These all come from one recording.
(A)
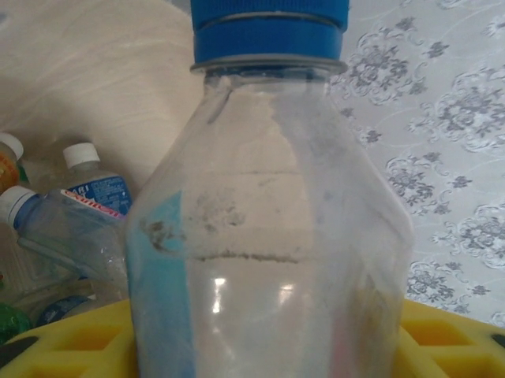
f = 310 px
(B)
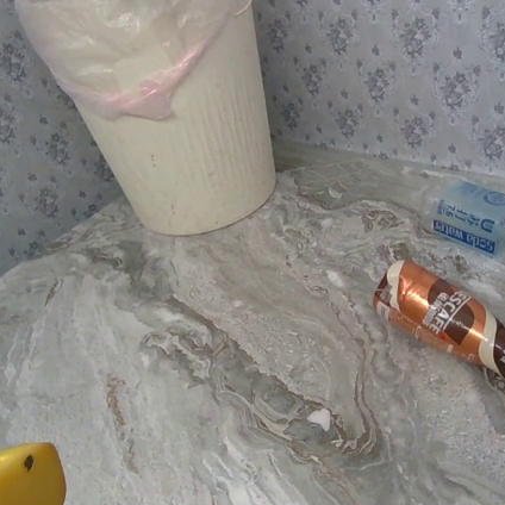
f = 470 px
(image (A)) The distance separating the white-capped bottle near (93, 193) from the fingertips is 25.8cm.
